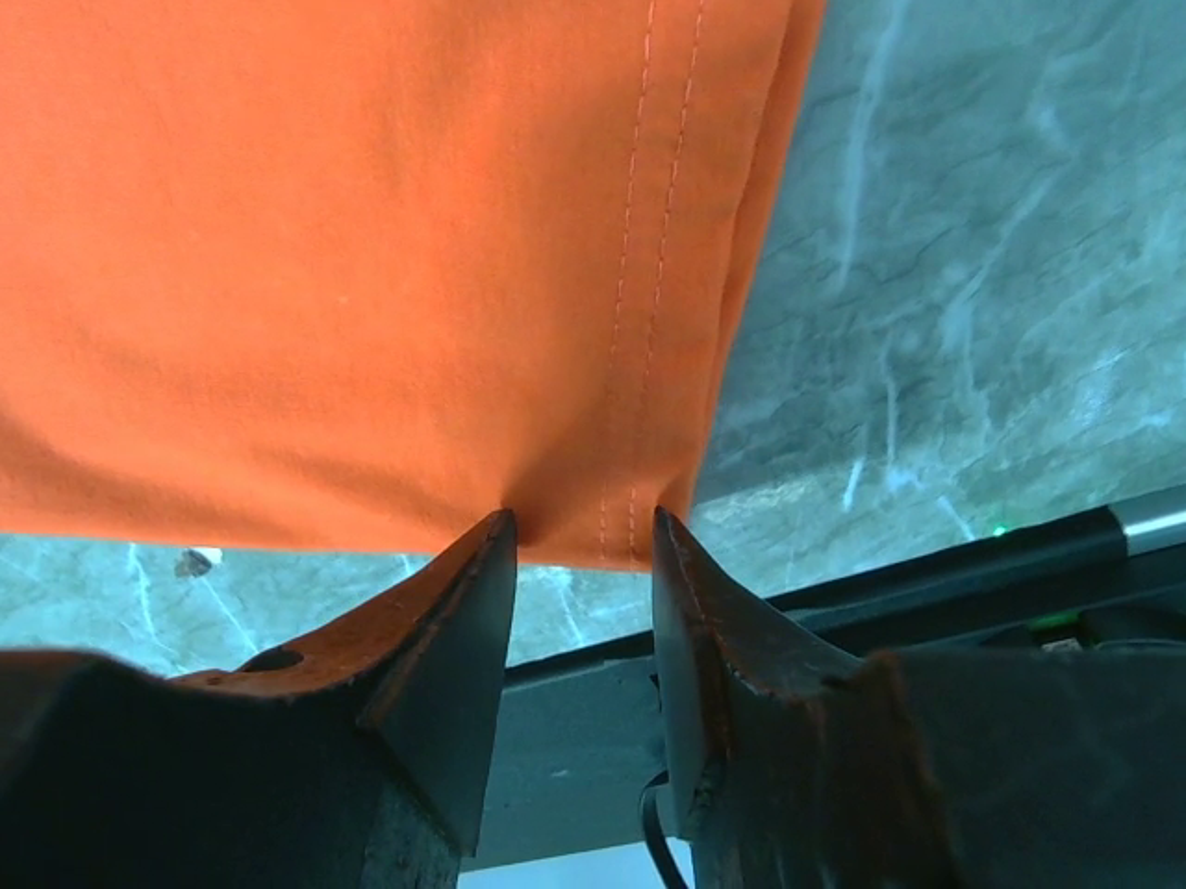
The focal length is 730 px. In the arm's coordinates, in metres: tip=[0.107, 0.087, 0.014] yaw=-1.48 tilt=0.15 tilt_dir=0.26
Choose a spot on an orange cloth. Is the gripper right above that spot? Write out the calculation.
Orange cloth: pixel (367, 273)
Going straight down, the gripper lands at: (582, 521)
Gap right in the image: about -0.033 m
Gap up in the image: about 0.055 m
Image right, in the arm's axes = (cos(yaw), sin(yaw)) = (cos(-1.48), sin(-1.48)) = (0.091, -0.996)
Image up, in the arm's axes = (-sin(yaw), cos(yaw)) = (0.996, 0.091)
Move = gap right * image right + gap up * image up = -0.033 * (0.091, -0.996) + 0.055 * (0.996, 0.091) = (0.052, 0.038) m
Goal = tip + move = (0.107, 0.087) + (0.052, 0.038) = (0.159, 0.125) m
Length of the move = sqrt(0.052^2 + 0.038^2) = 0.064 m
Lined up (within 0.02 m)? 0.064 >= 0.02, so no
